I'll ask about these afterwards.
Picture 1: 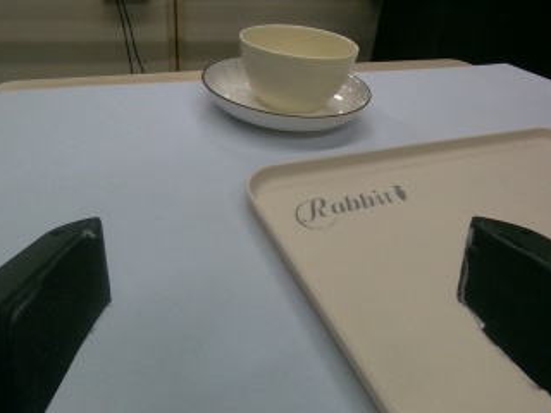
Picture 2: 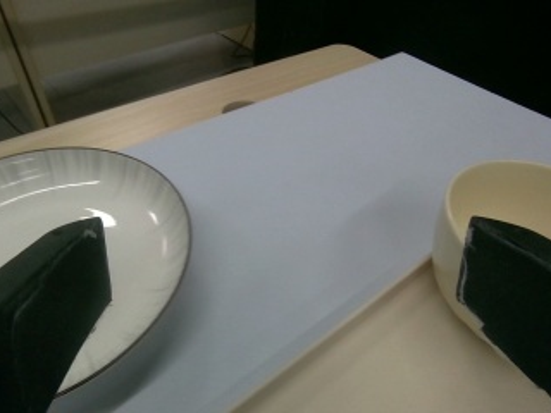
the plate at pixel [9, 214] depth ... 9.3 in.
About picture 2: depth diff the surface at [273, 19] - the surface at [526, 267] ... 45.5 in.
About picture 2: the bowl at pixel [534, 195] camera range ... 9.6 in.
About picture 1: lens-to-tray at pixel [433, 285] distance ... 9.1 in.
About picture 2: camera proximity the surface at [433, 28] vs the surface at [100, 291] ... The surface at [100, 291].
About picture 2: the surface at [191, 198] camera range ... 10.9 in.
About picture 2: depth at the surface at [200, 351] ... 7.8 in.
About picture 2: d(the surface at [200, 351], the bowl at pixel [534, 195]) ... 8.7 in.
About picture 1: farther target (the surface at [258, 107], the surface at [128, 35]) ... The surface at [128, 35].
